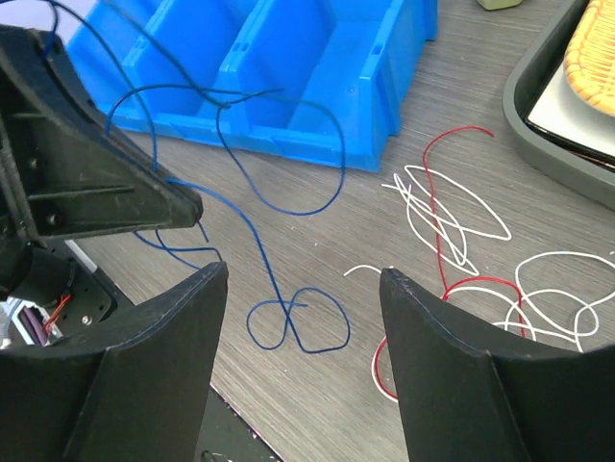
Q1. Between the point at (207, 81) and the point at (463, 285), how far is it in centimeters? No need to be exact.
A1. 43 centimeters

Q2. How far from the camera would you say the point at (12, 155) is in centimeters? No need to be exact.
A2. 17 centimeters

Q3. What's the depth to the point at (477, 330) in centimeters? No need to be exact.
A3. 8 centimeters

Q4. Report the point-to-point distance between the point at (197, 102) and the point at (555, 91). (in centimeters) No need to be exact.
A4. 42 centimeters

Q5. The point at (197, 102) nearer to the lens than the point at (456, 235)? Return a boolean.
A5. False

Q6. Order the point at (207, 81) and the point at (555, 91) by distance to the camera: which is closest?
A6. The point at (555, 91)

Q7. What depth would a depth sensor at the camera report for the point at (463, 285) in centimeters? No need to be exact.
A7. 32 centimeters

